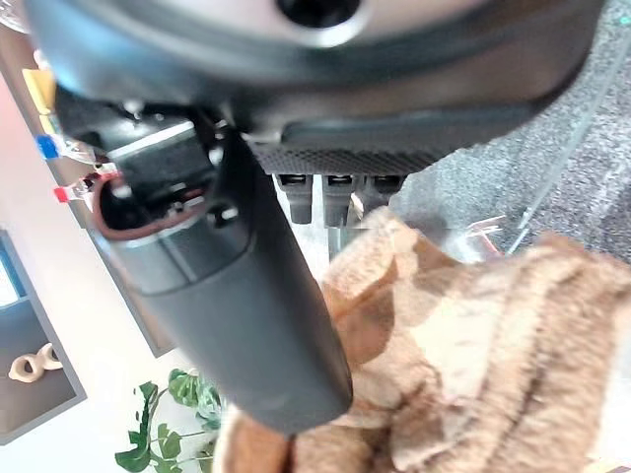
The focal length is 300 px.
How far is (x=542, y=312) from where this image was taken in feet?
0.32

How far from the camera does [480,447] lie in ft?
0.32

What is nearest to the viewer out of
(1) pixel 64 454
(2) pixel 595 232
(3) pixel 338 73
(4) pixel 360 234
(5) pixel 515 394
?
(3) pixel 338 73

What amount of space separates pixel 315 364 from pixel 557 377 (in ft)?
0.25

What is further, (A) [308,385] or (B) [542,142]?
(B) [542,142]

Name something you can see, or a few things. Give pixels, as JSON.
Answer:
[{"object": "cloth", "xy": [464, 335]}]

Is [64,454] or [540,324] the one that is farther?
[64,454]

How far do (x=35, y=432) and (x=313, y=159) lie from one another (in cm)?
168.9

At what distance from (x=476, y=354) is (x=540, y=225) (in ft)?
1.86

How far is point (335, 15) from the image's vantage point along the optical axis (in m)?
0.04

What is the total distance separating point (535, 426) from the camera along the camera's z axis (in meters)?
0.09

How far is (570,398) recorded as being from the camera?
0.297ft

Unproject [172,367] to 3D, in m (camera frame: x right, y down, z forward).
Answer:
(-0.676, 0.585, 1.455)

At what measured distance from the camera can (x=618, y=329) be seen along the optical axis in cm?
9.4

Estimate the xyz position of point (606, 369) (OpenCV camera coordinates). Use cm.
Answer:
(9.1, 3.8, 9.1)

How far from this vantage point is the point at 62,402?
126.0cm

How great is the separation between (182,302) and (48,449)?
5.461 ft

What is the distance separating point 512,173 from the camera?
53.9cm
